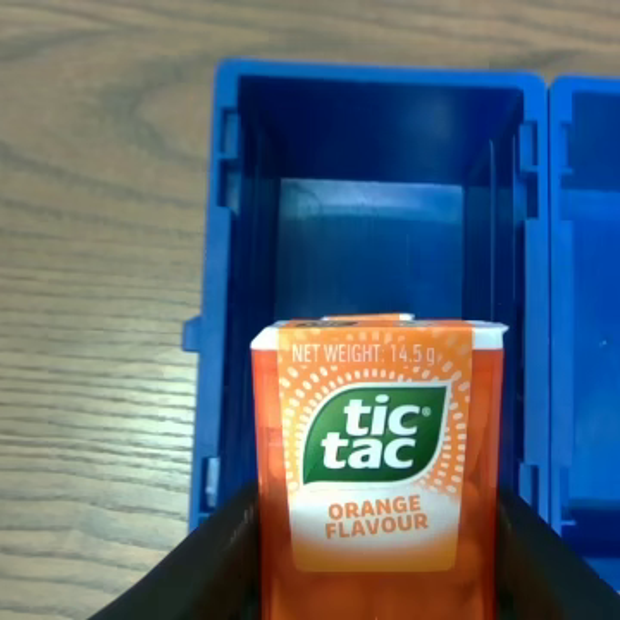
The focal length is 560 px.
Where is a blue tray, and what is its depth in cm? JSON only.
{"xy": [381, 190], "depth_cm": 24.2}
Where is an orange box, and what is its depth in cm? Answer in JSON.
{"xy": [376, 386], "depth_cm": 7.4}
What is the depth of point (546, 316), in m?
0.157
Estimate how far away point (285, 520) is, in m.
0.074
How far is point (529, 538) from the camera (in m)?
0.068
